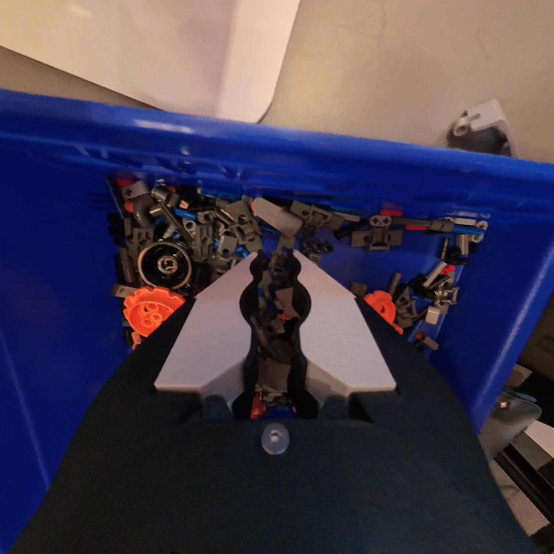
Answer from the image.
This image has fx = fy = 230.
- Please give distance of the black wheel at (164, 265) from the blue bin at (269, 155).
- I get 108 millimetres.
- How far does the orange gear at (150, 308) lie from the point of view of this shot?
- I'd say 140 millimetres.
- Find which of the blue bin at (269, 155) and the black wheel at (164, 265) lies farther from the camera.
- The black wheel is further.
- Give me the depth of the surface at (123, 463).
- 46 millimetres.
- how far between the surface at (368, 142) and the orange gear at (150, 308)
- Around 139 millimetres.
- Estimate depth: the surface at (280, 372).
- That's 181 millimetres.
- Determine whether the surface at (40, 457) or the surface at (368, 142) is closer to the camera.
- It's the surface at (368, 142).
